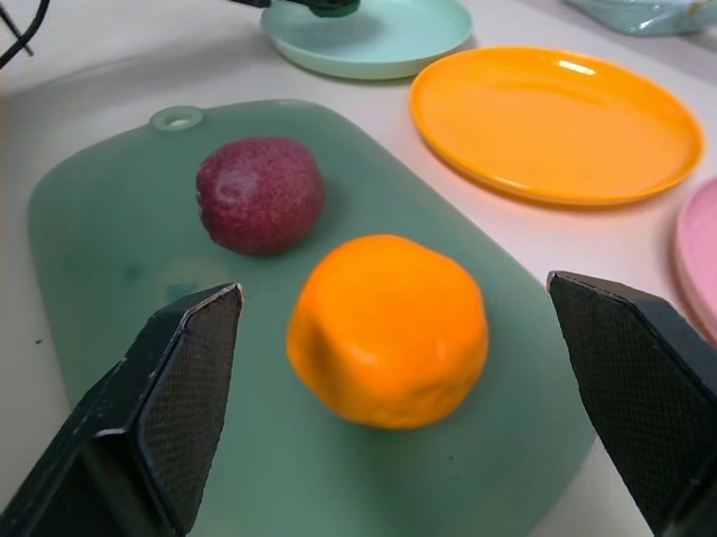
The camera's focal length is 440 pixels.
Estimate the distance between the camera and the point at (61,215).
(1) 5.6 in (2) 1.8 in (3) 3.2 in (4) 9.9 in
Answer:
4
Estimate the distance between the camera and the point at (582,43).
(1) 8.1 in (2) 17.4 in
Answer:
2
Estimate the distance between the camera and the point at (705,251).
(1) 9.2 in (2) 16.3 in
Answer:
1
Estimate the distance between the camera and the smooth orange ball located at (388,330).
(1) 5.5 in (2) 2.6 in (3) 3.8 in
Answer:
1
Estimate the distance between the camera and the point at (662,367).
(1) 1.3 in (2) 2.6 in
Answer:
2
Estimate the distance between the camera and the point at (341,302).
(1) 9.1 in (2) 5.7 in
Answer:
2
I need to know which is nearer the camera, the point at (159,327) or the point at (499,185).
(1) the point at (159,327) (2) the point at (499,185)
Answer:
1
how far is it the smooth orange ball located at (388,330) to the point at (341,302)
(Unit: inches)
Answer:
0.7 in
